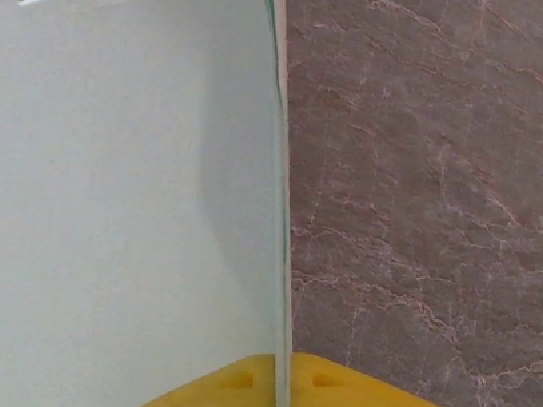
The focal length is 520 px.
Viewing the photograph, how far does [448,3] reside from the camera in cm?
27.2

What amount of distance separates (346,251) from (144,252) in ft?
0.315

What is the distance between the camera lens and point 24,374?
129 mm

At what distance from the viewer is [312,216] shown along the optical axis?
20.4cm

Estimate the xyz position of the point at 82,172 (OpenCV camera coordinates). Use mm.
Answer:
(-49, -8, 134)

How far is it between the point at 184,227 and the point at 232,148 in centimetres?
2.2

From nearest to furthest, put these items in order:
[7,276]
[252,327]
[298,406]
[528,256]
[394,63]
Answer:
[298,406]
[252,327]
[7,276]
[528,256]
[394,63]

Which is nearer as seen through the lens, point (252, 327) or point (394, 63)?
point (252, 327)

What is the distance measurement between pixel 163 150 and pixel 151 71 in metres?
0.022

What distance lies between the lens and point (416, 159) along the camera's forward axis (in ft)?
0.745

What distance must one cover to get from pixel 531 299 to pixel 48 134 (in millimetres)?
192

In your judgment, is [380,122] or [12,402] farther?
[380,122]

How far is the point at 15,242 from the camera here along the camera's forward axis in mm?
136

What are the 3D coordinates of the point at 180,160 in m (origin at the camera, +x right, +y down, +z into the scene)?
(-0.022, -0.010, 0.128)

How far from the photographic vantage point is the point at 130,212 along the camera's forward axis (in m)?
0.129

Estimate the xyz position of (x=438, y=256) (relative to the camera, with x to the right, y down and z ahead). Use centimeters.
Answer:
(6.8, 2.2, 21.1)

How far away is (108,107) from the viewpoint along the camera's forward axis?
0.135m

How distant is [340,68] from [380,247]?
0.086 m

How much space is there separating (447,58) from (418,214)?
0.298 feet

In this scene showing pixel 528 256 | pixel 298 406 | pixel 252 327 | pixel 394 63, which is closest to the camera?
pixel 298 406

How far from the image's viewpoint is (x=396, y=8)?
0.854 feet

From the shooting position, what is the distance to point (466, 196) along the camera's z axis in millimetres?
226

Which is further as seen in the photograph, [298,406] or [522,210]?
[522,210]
